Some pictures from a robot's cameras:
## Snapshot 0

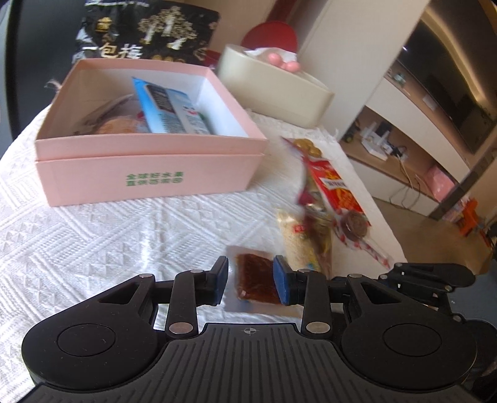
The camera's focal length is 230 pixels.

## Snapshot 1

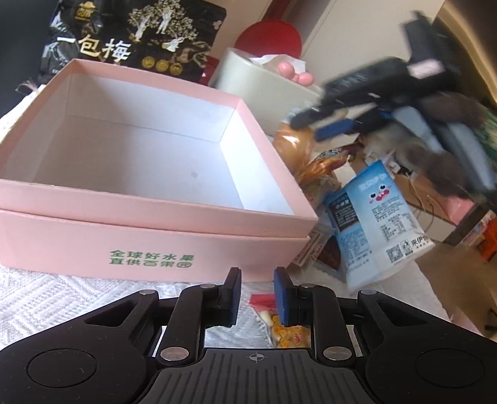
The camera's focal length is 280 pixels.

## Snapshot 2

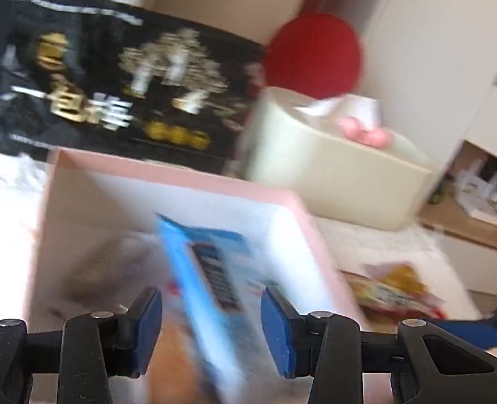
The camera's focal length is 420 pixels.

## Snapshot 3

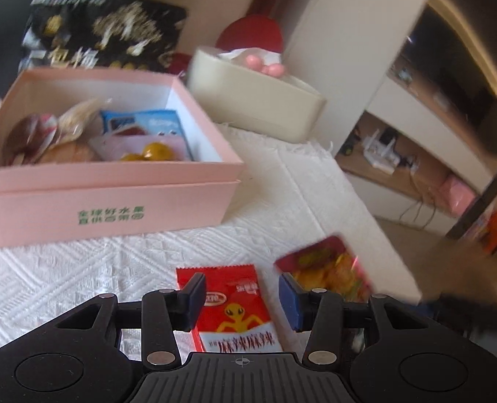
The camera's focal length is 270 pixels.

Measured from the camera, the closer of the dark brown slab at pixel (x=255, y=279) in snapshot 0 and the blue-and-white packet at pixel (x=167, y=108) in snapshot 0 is the dark brown slab.
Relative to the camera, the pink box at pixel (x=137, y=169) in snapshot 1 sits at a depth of 23.6 cm.
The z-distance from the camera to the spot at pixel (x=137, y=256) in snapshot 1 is 14.2 cm.
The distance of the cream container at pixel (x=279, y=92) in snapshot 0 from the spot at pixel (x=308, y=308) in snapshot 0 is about 39.6 cm.
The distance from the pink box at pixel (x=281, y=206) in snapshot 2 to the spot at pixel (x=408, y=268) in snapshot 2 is 18.9 cm.
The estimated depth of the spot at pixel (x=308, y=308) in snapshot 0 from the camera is 7.2 cm.
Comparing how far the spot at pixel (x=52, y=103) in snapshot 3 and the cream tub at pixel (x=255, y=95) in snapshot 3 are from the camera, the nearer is the spot at pixel (x=52, y=103) in snapshot 3.
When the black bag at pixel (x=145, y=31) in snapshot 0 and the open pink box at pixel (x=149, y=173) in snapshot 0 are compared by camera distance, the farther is the black bag.
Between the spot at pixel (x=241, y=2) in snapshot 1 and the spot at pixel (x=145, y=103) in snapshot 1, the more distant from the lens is the spot at pixel (x=241, y=2) in snapshot 1.
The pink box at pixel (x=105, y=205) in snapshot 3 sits 16.5 cm from the camera.
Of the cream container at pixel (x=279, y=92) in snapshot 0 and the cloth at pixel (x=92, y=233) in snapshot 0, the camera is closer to the cloth.
